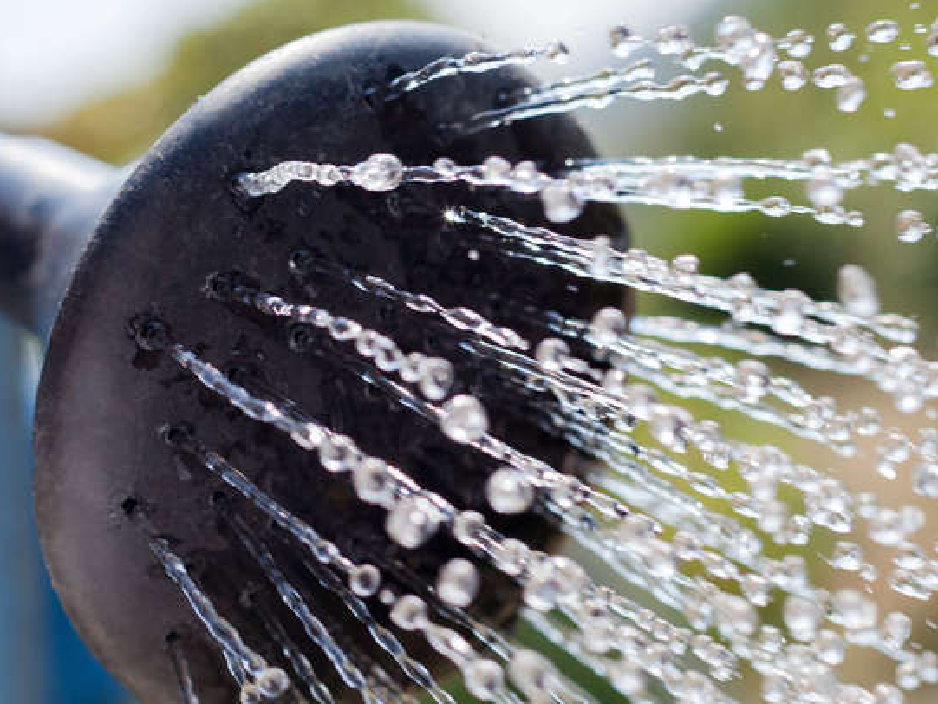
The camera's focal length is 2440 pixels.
distance camera the black plastic nozzle
Tell me briefly. Answer: About 29.1 cm.
depth from camera for the spot at pixel 234,524
Tell me briefly. Answer: Looks like 29.7 cm.
the depth at the spot at pixel 84,540? Tell me briefly. Answer: About 29.3 cm from the camera.
Distance of the spot at pixel 368,104 from the lens? Tell me briefly. Answer: Looks like 29.5 cm.
In this picture, how far from the camera is the spot at pixel 300,477? Tell me briefly. Answer: Maybe 29.8 cm.
